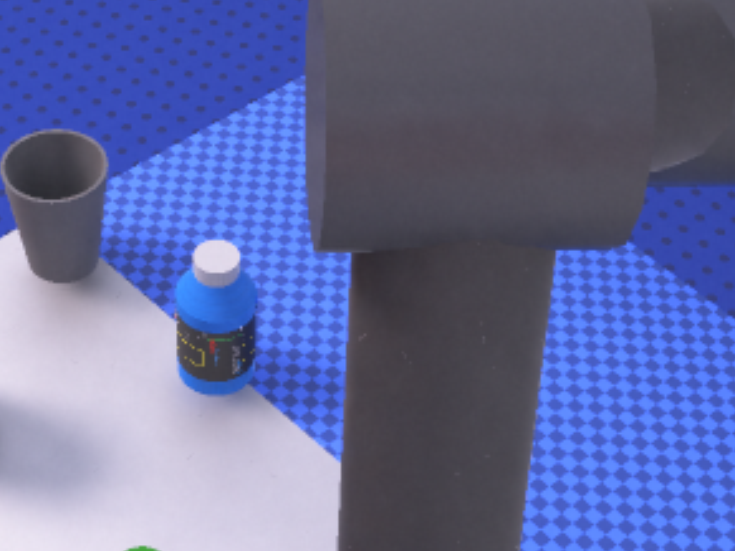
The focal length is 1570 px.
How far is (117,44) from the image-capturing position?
2.319m

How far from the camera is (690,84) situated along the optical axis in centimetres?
66.3

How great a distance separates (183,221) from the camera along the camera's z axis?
1179 millimetres

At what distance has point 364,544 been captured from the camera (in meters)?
0.674

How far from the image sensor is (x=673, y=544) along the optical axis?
101.1cm

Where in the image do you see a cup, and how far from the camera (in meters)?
(56, 226), 1.073 meters

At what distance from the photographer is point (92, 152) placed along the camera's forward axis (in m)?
1.101

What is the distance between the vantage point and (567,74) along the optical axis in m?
0.560

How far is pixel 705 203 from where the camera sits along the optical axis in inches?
85.57
